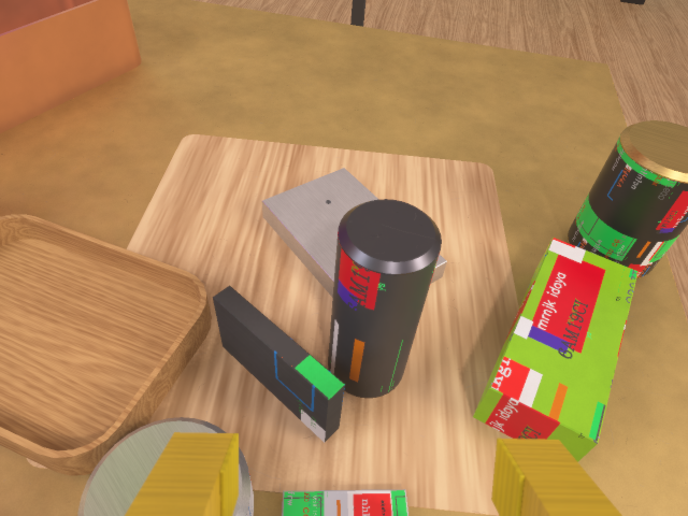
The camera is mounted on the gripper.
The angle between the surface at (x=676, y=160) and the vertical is 90 degrees.
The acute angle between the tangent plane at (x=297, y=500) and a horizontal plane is 0 degrees.
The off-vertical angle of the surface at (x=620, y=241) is 0 degrees.
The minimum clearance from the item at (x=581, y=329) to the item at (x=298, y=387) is 8.8 centimetres.
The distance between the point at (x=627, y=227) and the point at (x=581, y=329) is 10.4 centimetres.
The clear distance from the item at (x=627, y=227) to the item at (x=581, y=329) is 2.5 centimetres.
